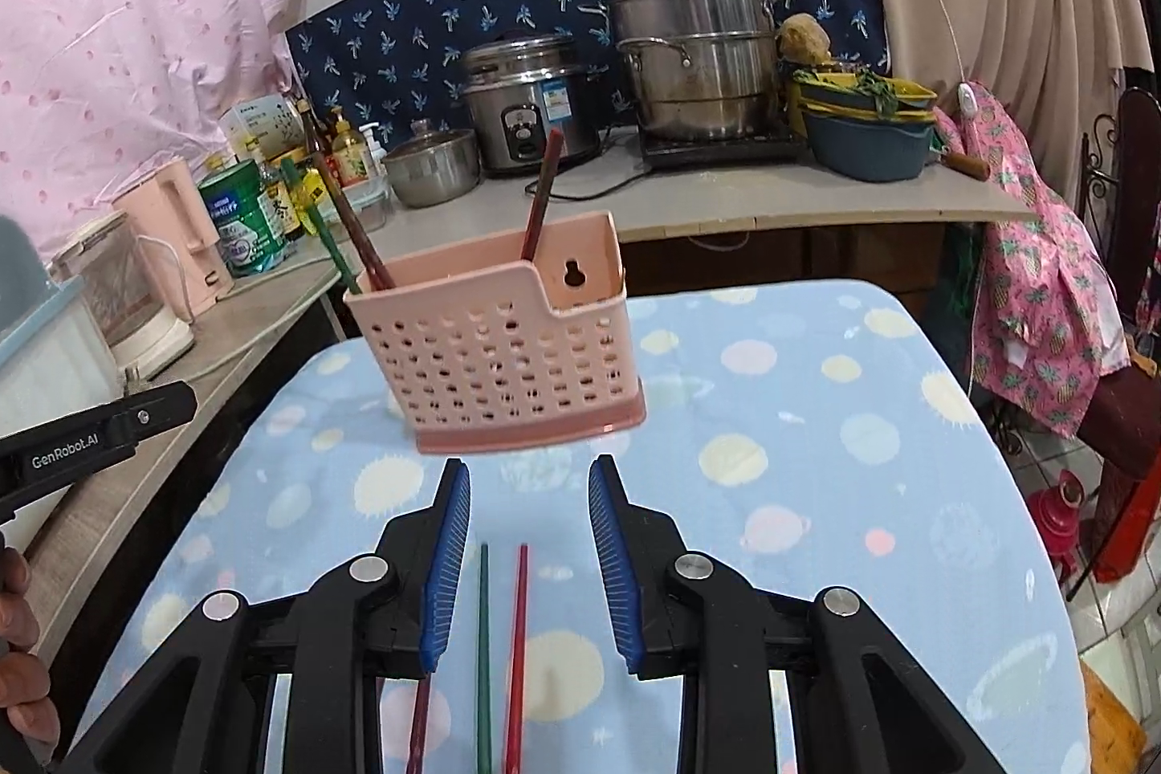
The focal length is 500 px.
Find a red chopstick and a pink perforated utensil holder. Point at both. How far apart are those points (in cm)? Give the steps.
Red chopstick: at (518, 633), depth ≈ 24.7 cm
Pink perforated utensil holder: at (495, 350), depth ≈ 33.2 cm
Offset across the image ≈ 15.9 cm
Depth offset = 33.2 - 24.7 = 8.5 cm
Straight-line distance = sqrt(offset across the image^2 + depth offset^2) = sqrt(15.9^2 + 8.5^2) = 18.0 cm
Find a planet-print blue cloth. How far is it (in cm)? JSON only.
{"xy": [812, 448], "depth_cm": 29.4}
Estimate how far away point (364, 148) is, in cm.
101.7
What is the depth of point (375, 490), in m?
0.37
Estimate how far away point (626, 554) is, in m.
0.08
